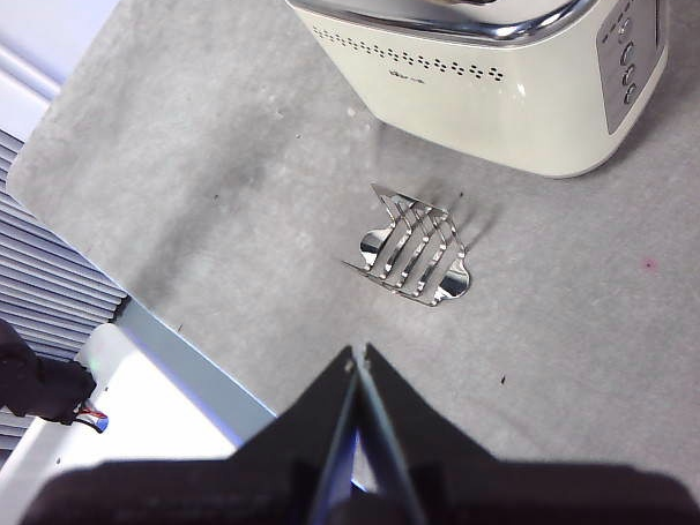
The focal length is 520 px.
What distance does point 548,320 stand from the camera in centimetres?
39.2

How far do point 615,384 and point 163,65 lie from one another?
72.2 centimetres

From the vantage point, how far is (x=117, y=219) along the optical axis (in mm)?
693

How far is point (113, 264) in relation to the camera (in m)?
0.664

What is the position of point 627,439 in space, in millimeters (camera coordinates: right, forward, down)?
(183, 342, 116)

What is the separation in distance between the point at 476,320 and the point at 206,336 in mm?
286

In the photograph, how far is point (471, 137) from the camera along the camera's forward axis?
41.1 cm

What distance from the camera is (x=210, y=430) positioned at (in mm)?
510

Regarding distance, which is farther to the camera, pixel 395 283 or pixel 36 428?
pixel 36 428

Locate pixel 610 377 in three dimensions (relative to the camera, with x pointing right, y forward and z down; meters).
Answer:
(0.180, 0.359, 0.080)

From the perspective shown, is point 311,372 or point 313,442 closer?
point 313,442

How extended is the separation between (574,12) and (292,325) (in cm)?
34.8

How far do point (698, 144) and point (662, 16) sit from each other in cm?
10.3

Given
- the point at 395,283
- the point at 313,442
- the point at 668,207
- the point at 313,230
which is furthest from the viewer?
the point at 313,230

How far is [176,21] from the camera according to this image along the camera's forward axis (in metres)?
0.799

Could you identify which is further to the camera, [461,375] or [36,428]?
[36,428]

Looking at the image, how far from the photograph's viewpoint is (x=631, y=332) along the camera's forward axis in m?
0.362

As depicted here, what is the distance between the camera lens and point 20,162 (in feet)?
2.882

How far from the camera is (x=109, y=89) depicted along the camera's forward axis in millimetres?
822

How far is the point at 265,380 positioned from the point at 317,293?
3.74 inches

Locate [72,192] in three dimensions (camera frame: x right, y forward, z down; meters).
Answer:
(-0.404, 0.768, -0.103)

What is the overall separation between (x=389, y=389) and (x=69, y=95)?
0.957m

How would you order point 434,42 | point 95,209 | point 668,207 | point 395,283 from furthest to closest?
1. point 95,209
2. point 395,283
3. point 668,207
4. point 434,42
